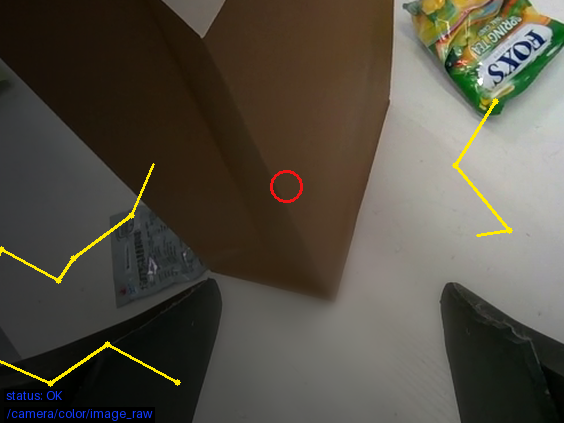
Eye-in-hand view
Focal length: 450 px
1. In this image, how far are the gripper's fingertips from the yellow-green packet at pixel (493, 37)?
380 mm
